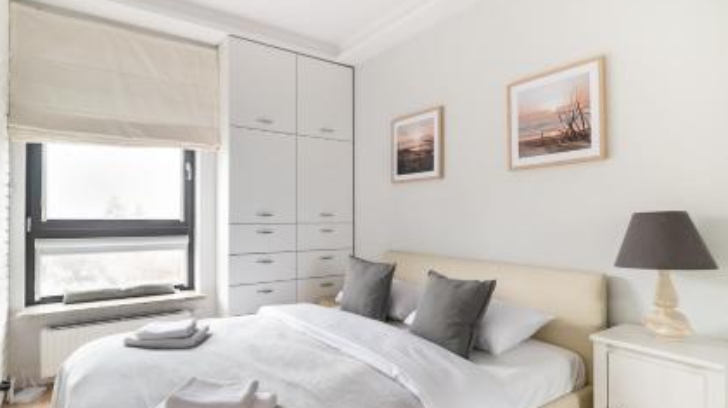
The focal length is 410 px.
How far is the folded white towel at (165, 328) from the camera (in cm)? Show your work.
Edges: (133, 335), (197, 328)
Physical size ≈ 32.9 cm
Size in pixels = √((197 - 133)² + (335 - 328)²) = 64 px
Depth = focal length × physical size / size in pixels = 410 × 32.9 / 64 = 210.8 cm
